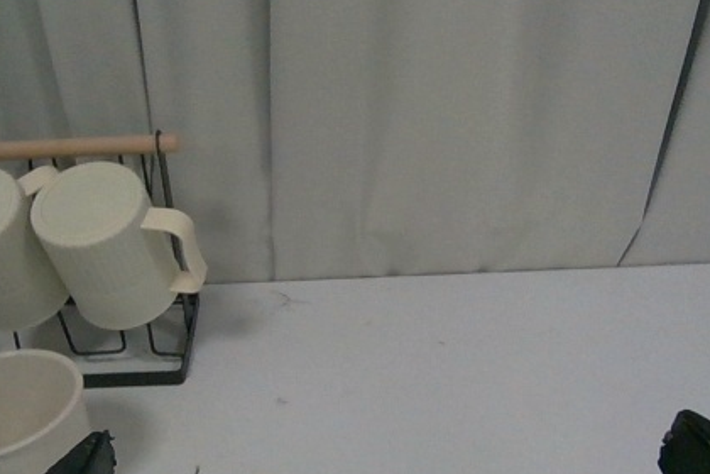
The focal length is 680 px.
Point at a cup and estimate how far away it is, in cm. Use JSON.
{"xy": [105, 237], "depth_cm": 41.9}
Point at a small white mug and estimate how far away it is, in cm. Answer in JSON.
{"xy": [7, 412], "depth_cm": 42.8}
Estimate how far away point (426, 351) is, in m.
0.55
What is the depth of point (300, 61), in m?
0.50
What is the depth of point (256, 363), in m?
0.55
